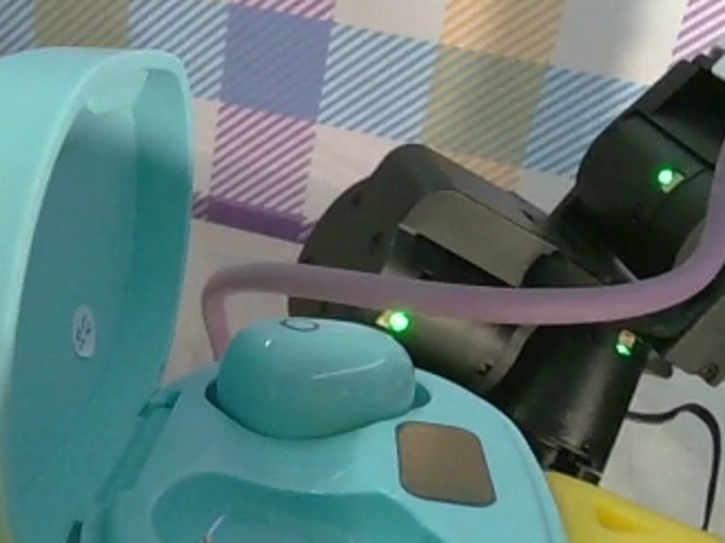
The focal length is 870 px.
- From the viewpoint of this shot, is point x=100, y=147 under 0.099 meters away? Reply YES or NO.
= YES
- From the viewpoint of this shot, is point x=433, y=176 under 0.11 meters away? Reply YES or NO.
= NO
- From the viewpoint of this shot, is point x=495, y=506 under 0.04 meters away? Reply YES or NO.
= NO
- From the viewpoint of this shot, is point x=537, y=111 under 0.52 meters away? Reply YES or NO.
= NO
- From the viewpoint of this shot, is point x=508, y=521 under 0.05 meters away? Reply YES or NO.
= NO
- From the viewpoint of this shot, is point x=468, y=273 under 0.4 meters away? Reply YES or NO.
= YES
